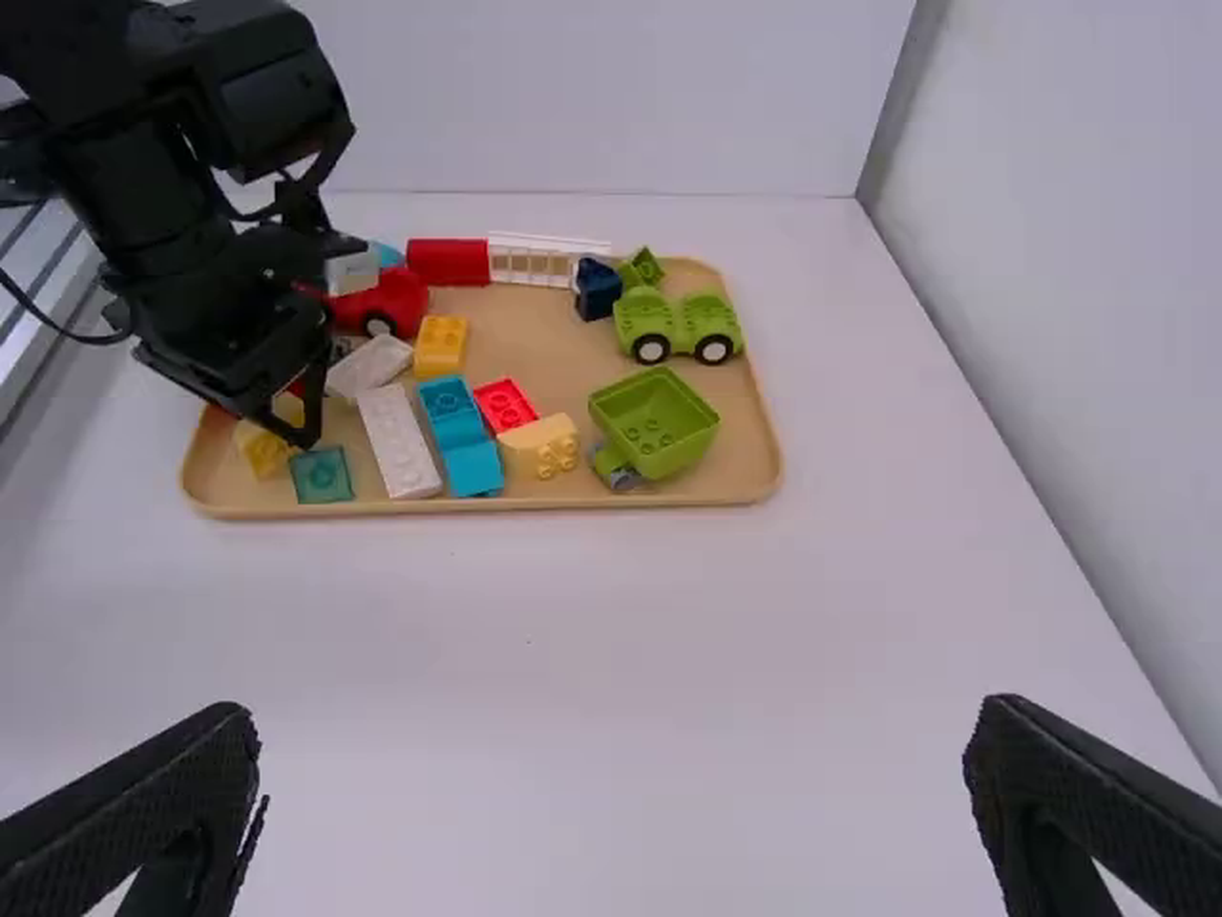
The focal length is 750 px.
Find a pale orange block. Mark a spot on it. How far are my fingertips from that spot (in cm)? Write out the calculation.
Where the fingertips would meet: at (619, 742), depth ≈ 9.5 cm
Pale orange block: at (539, 446), depth ≈ 45.8 cm
Forward = object depth - fingertip depth = 45.8 - 9.5 = 36.3 cm
Right of the fingertips ≈ -4.6 cm
Down from the fingertips ≈ -4.8 cm
Straight-line distance = √(forward² + right² + down²) = √(36.3² + (-4.6)² + (-4.8)²) = 36.9 cm
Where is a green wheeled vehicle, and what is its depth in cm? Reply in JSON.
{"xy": [682, 323], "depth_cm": 56.7}
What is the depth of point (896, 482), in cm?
51.1
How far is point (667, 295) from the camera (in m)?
0.62
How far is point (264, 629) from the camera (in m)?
0.40
